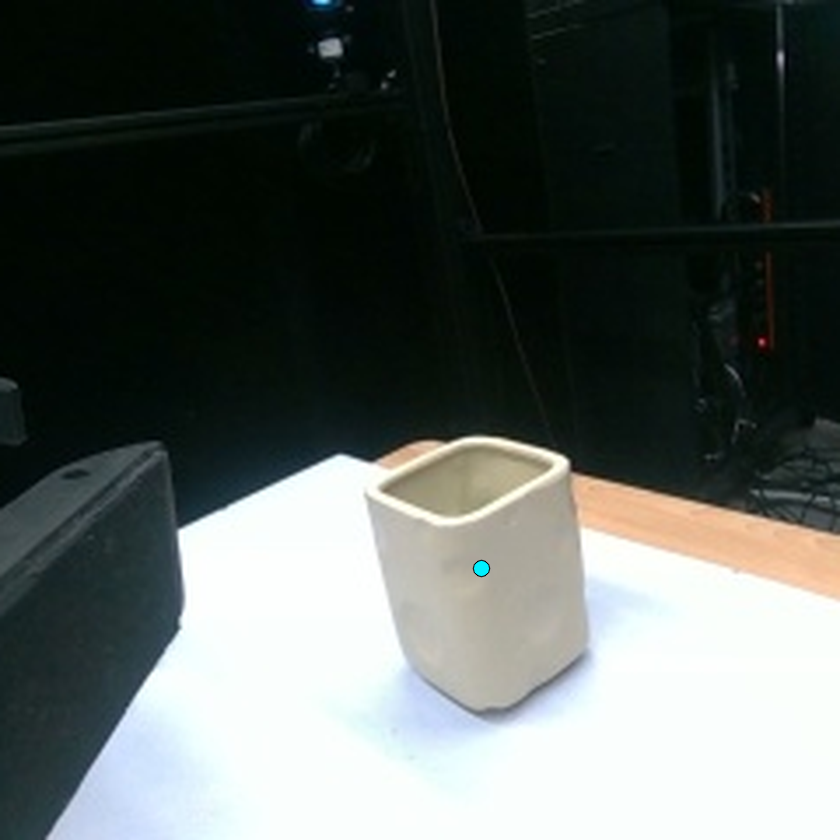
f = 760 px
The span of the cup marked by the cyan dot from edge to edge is 100 millimetres.
